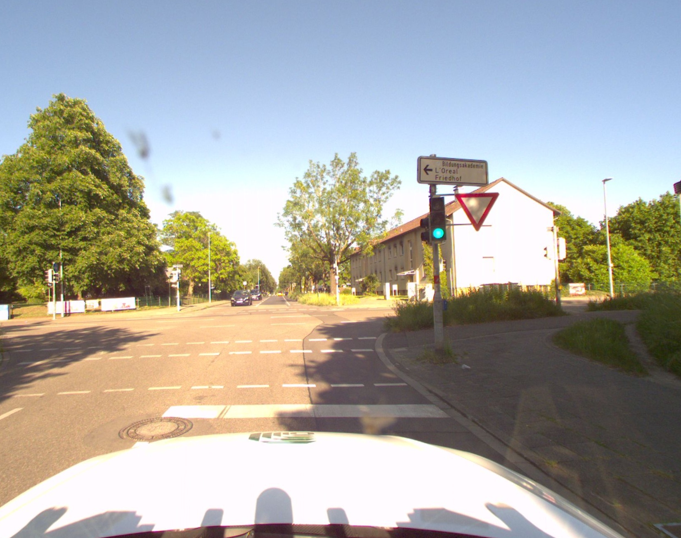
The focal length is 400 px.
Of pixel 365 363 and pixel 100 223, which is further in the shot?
pixel 100 223

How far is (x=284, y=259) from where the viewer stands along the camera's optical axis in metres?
72.4

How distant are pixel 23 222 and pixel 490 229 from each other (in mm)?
36436

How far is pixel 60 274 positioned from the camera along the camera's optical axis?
25219 millimetres

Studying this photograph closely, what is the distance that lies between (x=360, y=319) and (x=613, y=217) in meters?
32.7

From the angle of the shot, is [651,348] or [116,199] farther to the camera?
[116,199]

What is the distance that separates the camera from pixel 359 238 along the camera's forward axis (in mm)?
33658

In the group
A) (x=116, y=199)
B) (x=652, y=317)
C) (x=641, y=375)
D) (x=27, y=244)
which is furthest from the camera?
(x=116, y=199)

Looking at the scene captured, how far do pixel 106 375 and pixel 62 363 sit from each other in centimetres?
225

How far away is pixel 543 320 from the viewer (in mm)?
11976

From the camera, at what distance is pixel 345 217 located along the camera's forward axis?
3325 cm

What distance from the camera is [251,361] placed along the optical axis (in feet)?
25.8

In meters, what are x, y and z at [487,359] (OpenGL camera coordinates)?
(2.52, -1.60, -7.60)

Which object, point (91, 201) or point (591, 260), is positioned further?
point (591, 260)

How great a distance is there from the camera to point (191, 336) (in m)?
12.2

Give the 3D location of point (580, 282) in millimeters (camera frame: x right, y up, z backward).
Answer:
(17430, -1073, -33174)

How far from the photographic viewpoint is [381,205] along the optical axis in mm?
36431

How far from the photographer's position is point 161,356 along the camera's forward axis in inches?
341

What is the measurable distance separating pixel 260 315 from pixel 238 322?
4037mm

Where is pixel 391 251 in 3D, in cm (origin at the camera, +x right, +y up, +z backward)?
(597, 210, -5323)

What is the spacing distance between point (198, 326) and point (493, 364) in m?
12.1

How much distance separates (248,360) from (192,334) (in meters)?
5.83

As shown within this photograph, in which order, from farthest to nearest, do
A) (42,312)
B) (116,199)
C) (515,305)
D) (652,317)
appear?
(116,199), (42,312), (515,305), (652,317)
